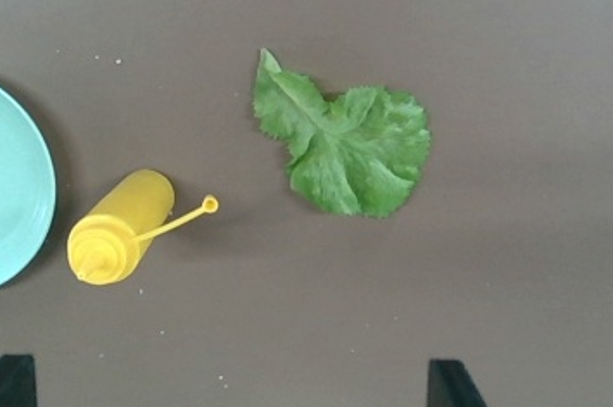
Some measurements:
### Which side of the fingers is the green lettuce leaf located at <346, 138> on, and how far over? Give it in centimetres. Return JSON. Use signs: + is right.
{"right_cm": 6.7}

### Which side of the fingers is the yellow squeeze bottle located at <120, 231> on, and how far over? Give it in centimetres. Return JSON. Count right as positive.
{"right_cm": -9.0}

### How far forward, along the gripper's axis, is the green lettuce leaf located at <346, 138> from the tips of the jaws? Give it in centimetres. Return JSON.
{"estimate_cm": 39.2}

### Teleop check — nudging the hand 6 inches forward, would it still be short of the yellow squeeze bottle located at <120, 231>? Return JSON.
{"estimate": true}

